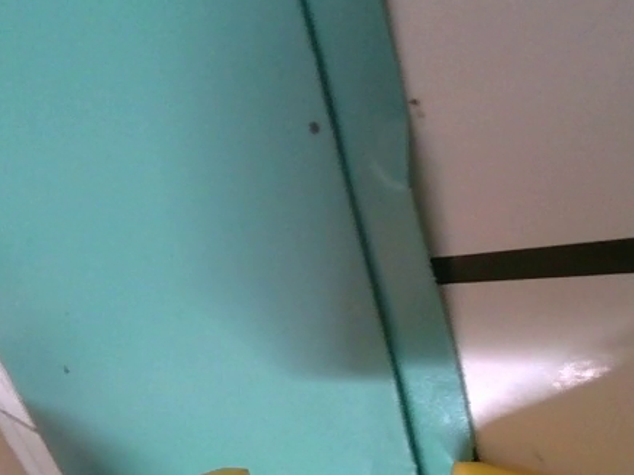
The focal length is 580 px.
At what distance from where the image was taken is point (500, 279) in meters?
0.07

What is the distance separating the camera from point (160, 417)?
7.11 inches

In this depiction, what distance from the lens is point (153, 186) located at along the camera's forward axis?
0.12 m

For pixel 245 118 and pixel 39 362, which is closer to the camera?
pixel 245 118

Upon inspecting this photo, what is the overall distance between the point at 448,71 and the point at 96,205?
108 millimetres

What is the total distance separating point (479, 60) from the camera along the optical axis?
0.06 metres

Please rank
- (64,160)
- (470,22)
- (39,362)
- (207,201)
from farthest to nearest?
(39,362)
(64,160)
(207,201)
(470,22)

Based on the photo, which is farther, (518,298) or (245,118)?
(245,118)

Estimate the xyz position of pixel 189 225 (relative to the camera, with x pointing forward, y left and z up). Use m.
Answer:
(0.119, 0.026, 0.002)

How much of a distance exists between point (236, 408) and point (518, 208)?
9.6cm

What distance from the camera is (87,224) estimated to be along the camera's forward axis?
155mm

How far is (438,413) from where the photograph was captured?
89 mm

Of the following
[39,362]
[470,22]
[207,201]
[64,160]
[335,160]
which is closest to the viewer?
[470,22]

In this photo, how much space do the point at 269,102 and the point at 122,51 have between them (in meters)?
0.04

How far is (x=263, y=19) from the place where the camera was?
8.2 cm

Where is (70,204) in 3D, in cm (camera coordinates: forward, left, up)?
(15.7, 6.6, 0.9)

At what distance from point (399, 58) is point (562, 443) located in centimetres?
5.5

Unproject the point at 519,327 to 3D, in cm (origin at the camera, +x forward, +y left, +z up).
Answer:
(7.2, -2.6, -1.2)

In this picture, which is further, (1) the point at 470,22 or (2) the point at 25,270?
(2) the point at 25,270

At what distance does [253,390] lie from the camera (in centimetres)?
12.9

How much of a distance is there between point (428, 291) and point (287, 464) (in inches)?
2.89

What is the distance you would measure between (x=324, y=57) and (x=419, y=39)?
15mm

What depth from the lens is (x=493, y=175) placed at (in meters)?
0.07
